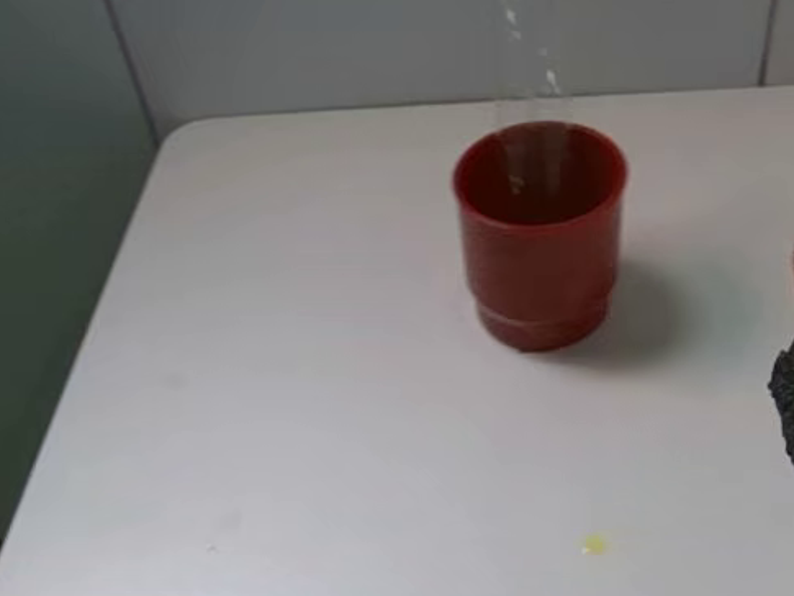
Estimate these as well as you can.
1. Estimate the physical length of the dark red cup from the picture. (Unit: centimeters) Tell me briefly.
around 11.3 cm
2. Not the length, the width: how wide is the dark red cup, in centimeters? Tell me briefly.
Looks like 7.1 cm.
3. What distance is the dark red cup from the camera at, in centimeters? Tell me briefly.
The depth is 51.5 cm.
